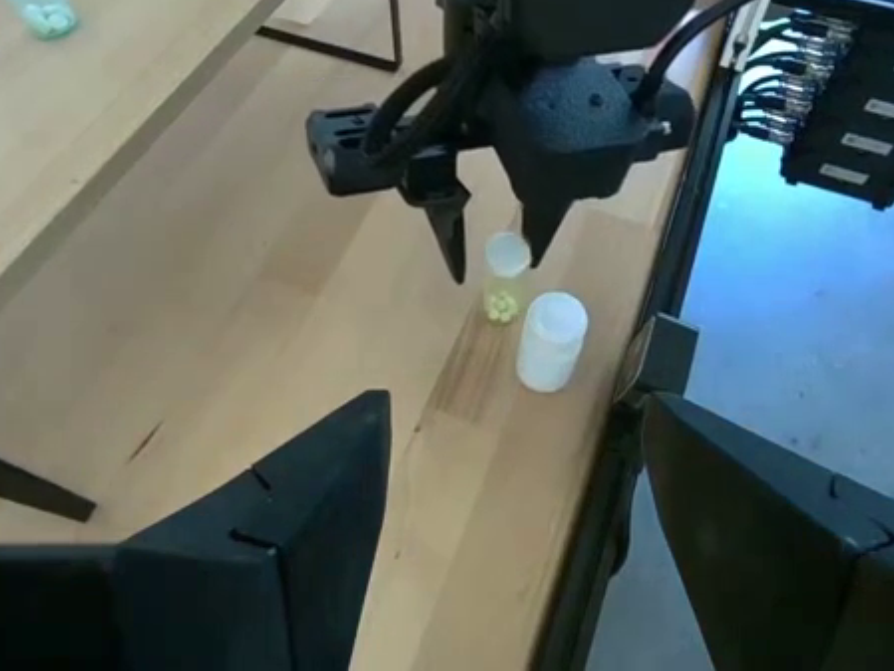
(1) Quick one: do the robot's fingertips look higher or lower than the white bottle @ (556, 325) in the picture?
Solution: Lower.
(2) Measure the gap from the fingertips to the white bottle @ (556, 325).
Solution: Approximately 225 millimetres.
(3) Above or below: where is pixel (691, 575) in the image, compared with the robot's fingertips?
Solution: Below.
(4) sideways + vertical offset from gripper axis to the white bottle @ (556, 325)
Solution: 39 millimetres to the right, then 61 millimetres down.
